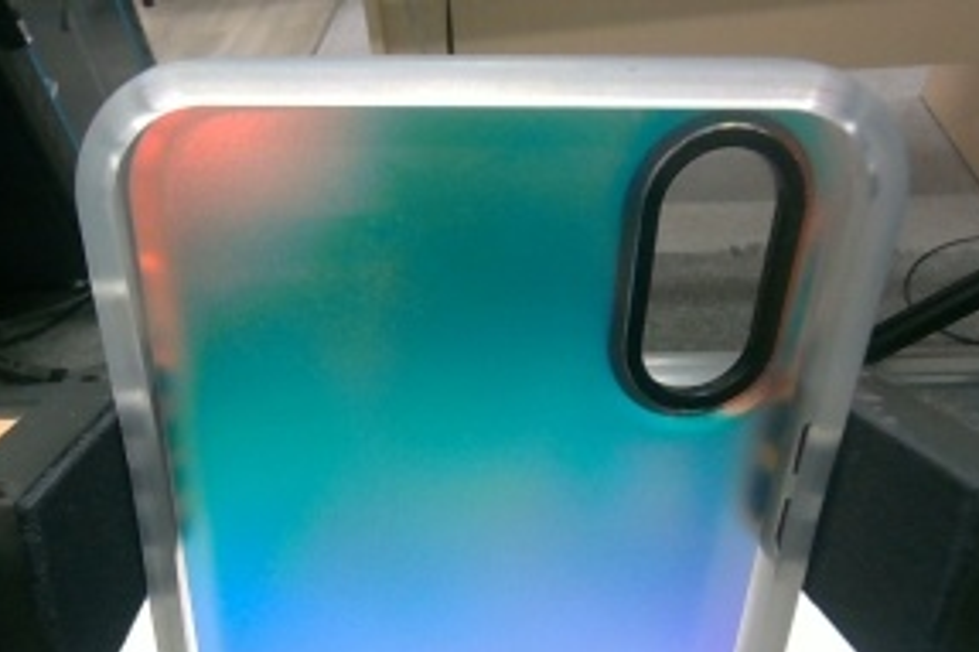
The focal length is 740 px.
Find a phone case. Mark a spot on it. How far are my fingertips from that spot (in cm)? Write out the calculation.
Where the fingertips would meet: pixel (466, 452), depth ≈ 11.2 cm
Phone case: pixel (489, 496), depth ≈ 8.9 cm
Forward = object depth - fingertip depth = 8.9 - 11.2 = -2.3 cm
Right of the fingertips ≈ 0.1 cm
Down from the fingertips ≈ 0.4 cm
Straight-line distance = √(forward² + right² + down²) = √((-2.3)² + 0.1² + 0.4²) = 2.3 cm
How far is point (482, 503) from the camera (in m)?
0.09
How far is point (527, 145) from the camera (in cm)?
7.3
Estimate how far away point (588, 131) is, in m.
0.07
